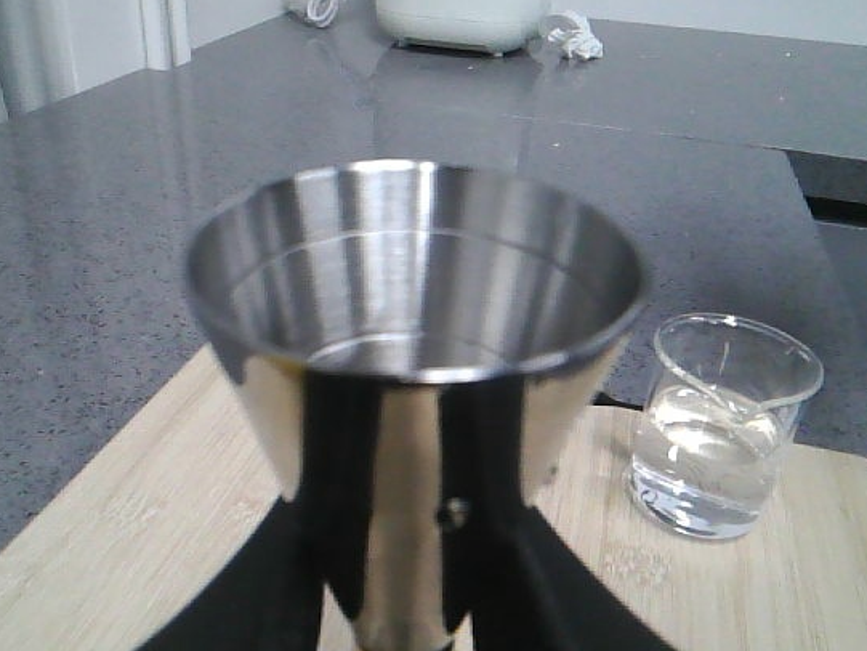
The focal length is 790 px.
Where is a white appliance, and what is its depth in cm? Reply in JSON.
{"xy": [484, 5], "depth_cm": 93.3}
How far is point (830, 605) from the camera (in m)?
0.244
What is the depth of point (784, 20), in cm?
118.2
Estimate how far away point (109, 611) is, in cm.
22.7
